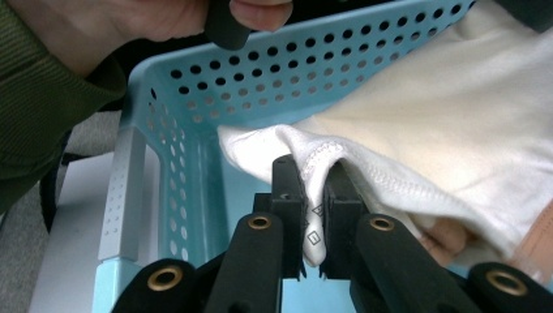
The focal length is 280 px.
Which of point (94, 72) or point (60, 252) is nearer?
point (94, 72)

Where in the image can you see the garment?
(444, 131)

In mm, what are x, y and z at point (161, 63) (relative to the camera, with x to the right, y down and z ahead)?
(-82, -67, 202)

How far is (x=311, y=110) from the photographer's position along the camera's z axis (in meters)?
0.269

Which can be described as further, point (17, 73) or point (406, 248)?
point (17, 73)

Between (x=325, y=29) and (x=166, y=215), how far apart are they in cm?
17.3

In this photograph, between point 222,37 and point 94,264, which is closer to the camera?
point 222,37

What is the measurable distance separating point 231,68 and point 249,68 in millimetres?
14

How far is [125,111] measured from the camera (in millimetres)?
178

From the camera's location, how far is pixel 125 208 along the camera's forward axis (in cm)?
13.9

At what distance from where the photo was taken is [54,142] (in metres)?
0.150

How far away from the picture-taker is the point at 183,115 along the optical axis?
0.241 metres

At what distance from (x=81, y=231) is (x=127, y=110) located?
12.3cm

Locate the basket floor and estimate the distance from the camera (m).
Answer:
(235, 183), 0.237 m

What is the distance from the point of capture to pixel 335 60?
0.777 feet

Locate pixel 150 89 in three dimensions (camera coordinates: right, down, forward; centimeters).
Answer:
(-8.9, -4.8, 20.1)

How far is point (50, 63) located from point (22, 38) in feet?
0.041

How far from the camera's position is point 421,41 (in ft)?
0.801

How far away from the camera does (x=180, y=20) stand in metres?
0.143
